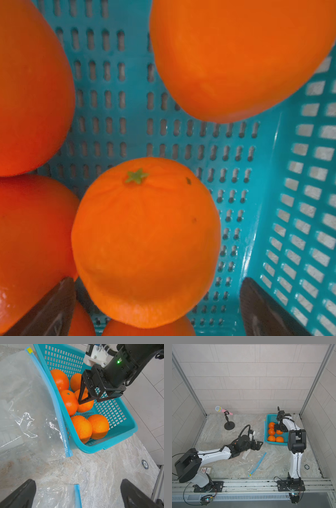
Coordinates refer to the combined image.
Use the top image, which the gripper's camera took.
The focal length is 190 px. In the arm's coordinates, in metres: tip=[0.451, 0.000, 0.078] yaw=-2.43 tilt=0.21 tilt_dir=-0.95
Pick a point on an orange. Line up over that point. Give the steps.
Orange: pixel (144, 238)
Spot straight below the gripper: (159, 281)
Gap right in the image: about -0.007 m
Gap up in the image: about 0.030 m
Image right, in the arm's axes = (cos(yaw), sin(yaw)) = (cos(-2.43), sin(-2.43)) = (-0.757, -0.653)
Image up, in the arm's axes = (-sin(yaw), cos(yaw)) = (0.653, -0.757)
Move = gap right * image right + gap up * image up = -0.007 * (-0.757, -0.653) + 0.030 * (0.653, -0.757) = (0.025, -0.018) m
Goal = tip + move = (0.451, 0.000) + (0.025, -0.018) = (0.476, -0.018) m
Length of the move = sqrt(0.025^2 + (-0.018)^2) = 0.031 m
Lined up to begin with (within 0.02 m)? 0.031 >= 0.02, so no
